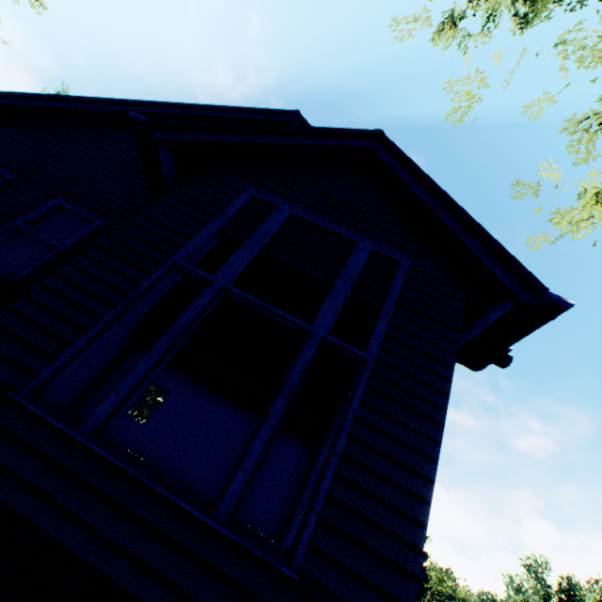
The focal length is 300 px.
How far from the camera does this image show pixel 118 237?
351 centimetres

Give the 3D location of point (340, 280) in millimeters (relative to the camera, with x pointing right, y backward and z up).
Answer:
(486, -3658, 246)

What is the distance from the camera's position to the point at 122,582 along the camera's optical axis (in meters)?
1.90

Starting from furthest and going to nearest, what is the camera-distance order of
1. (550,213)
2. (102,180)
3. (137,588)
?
(550,213) → (102,180) → (137,588)

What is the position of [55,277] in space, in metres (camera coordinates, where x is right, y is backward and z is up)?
(-2.51, -3.08, 0.24)

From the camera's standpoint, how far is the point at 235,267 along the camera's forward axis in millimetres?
3510

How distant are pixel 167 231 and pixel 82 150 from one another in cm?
439

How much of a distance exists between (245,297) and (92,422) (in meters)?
1.71

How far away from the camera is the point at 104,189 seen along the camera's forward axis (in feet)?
18.3

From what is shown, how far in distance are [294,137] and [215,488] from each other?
1232 cm

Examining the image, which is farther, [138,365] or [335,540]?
[138,365]

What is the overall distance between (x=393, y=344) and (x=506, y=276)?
1520mm

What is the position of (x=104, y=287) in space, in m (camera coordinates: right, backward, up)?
(-2.02, -3.10, 0.14)

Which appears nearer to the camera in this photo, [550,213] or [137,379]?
[137,379]

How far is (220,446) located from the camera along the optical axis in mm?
12359

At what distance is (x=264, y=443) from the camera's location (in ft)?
8.15

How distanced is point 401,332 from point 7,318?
386 centimetres

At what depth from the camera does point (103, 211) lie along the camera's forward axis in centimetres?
527

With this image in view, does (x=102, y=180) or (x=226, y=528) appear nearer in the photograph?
(x=226, y=528)

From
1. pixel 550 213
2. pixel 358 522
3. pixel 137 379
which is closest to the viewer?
pixel 358 522

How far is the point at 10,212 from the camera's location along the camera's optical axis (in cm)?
494

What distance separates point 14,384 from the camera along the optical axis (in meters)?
2.46

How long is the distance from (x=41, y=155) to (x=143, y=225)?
4.25 m
